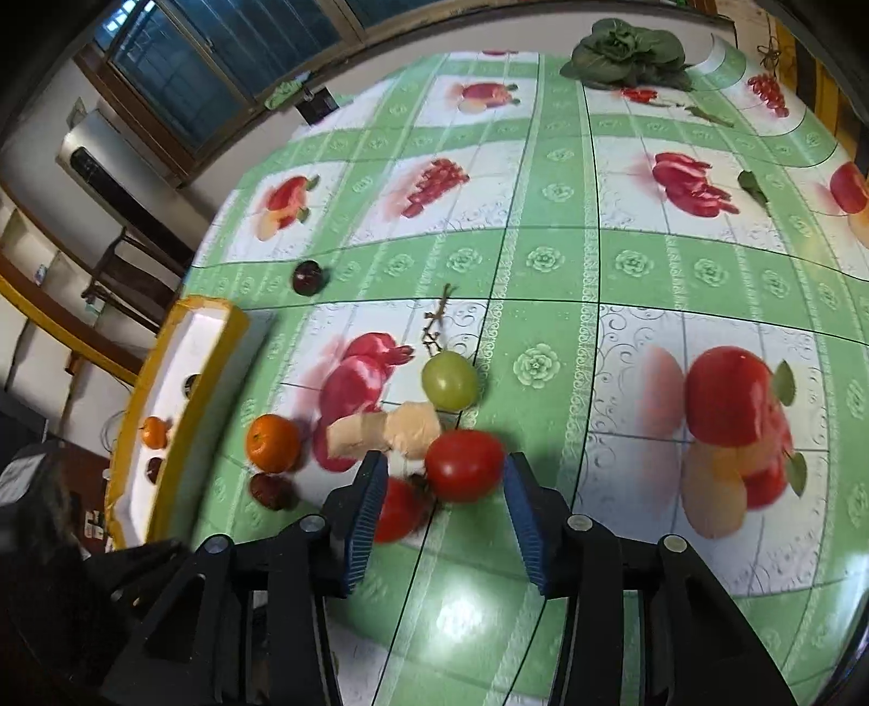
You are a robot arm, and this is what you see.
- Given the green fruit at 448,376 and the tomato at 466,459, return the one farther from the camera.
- The green fruit is the farther one.
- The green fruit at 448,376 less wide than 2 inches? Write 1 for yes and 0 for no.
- 1
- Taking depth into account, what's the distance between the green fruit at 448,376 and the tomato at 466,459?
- Best guess: 41 millimetres.
